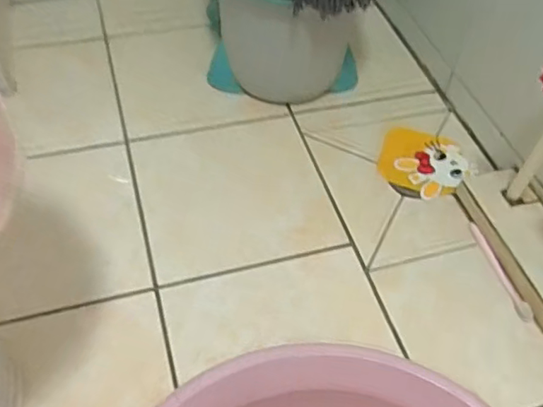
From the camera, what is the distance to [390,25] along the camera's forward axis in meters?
1.236

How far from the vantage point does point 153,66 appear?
114.8cm

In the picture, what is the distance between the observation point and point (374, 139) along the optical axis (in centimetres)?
105.9

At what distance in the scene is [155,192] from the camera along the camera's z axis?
90.9 centimetres

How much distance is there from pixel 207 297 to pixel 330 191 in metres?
0.282

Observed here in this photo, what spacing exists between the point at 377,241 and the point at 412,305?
4.71 inches

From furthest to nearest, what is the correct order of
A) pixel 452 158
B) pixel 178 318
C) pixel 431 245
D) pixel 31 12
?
pixel 31 12, pixel 452 158, pixel 431 245, pixel 178 318

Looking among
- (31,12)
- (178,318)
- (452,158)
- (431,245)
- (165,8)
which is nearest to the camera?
(178,318)

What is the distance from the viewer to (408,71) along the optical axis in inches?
46.26

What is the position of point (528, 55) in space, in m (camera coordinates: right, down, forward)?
(0.412, -0.238, 0.908)

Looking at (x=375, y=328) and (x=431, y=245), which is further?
(x=431, y=245)

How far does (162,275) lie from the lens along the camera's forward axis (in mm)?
834

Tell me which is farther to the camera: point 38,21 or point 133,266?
point 38,21

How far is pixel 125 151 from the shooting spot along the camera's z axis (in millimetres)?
994

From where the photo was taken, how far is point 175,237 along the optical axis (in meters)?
0.854

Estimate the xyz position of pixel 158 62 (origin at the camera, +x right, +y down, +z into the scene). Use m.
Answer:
(-0.230, -0.288, 1.155)

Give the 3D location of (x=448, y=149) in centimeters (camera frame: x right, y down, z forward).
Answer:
(32.7, -10.0, 104.6)

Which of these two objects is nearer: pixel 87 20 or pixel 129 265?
pixel 129 265

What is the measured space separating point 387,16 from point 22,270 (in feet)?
2.960

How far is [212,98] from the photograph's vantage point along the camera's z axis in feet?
3.620

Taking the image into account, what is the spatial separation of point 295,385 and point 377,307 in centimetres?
27.8

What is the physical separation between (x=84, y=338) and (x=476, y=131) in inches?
29.96

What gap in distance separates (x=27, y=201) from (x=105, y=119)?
229mm
